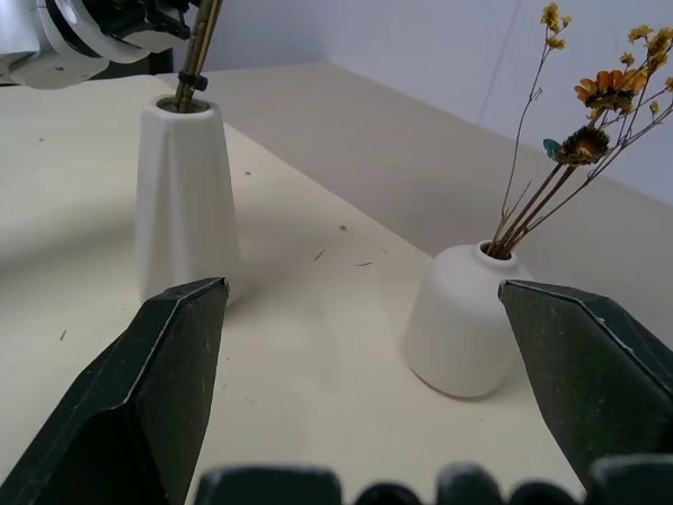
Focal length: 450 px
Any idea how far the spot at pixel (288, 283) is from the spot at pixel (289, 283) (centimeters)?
0.1 centimeters
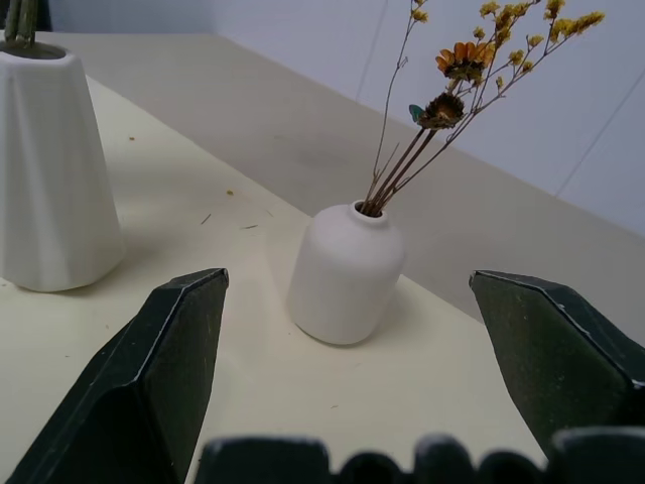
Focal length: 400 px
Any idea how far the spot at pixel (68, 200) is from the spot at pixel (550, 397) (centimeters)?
25.1 centimeters
